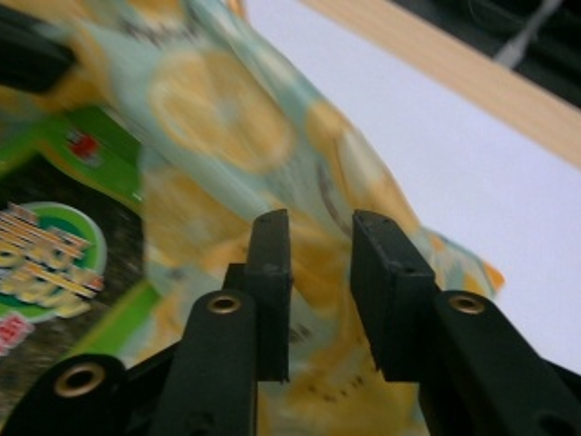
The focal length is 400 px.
depth diff the spot at (373,62) - the spot at (66,211):
4.3 in
spatial distance the spot at (209,59) to the spot at (373,62):
6.4 in
closer one (the spot at (167,220), the spot at (124,217)):
the spot at (167,220)
shallower of the spot at (509,182) and the spot at (209,59):
the spot at (209,59)
viewer distance to the spot at (158,318):
5.8 in
direct distance the spot at (158,318)–the spot at (124,217):
1.9 in
